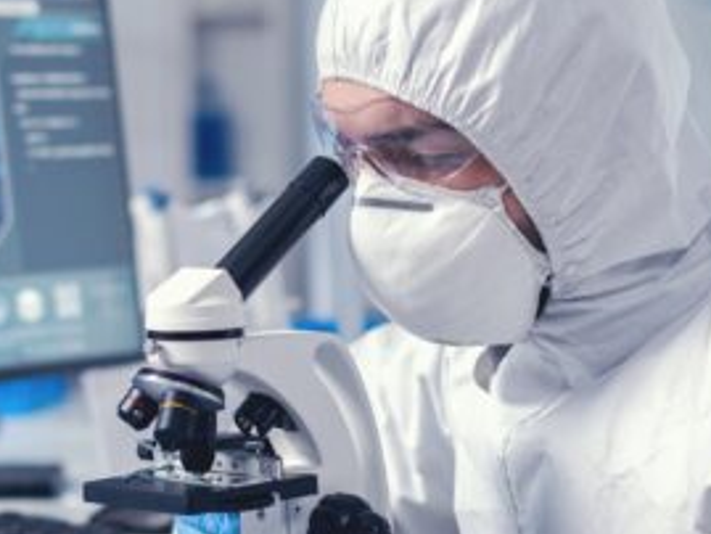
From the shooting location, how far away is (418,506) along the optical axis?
1572 mm

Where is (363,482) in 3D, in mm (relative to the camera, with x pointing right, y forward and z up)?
(5, 1335, -146)

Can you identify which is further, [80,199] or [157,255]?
[157,255]

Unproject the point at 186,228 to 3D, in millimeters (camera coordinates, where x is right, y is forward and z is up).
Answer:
(-180, 2081, 41)

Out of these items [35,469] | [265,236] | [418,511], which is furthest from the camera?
[35,469]

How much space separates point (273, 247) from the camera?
1.26 meters

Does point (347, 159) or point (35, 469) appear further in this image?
point (35, 469)

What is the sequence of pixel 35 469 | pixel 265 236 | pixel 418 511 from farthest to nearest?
pixel 35 469 → pixel 418 511 → pixel 265 236

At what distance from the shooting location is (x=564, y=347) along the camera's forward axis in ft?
4.56

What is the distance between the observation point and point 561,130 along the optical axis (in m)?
1.30

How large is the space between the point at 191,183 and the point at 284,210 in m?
3.25

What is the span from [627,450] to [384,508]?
0.57 feet

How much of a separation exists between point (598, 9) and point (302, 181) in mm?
227

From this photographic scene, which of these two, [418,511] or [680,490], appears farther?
[418,511]

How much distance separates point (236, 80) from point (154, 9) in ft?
1.01

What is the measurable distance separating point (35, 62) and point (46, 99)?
3cm

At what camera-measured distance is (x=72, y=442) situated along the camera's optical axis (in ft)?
7.28

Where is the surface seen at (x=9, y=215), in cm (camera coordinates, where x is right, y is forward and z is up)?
(-30, 170, 4)

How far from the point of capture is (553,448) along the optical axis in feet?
4.53

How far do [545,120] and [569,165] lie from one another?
1.4 inches

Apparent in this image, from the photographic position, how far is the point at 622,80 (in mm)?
1300

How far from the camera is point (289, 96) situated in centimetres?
466

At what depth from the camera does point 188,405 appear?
1145 millimetres
